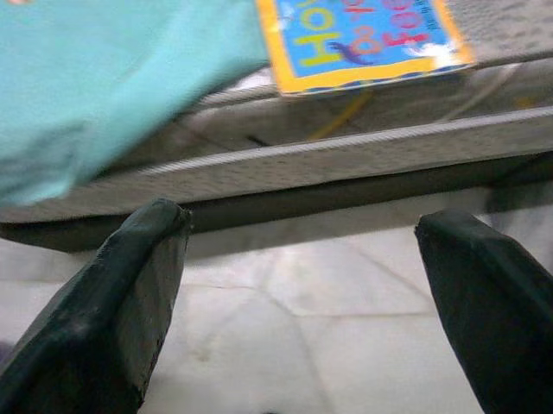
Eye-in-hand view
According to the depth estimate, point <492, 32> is 341 mm from the camera.
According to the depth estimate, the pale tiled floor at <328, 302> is 671 mm from the camera.
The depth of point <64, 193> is 343 mm.
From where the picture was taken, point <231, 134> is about 338 mm away.
